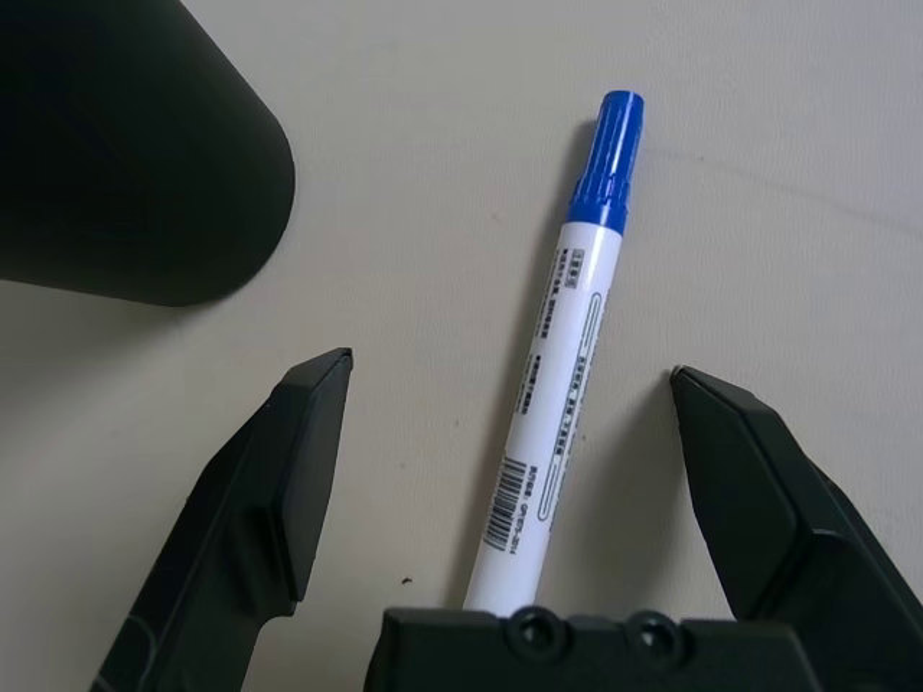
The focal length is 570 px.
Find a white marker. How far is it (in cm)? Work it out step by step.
Location: (564, 361)
Opposite edges: (532, 345), (592, 360)
Apparent size = sqrt((592 - 532)^2 + (360 - 345)^2) = 62 px
Real size: about 1.4 cm
Distance from the camera = focal length * real size / apparent size = 570 * 1.4 / 62 = 12.9 cm
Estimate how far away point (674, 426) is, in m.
0.131
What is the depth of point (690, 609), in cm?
12.5
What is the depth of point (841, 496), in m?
0.079
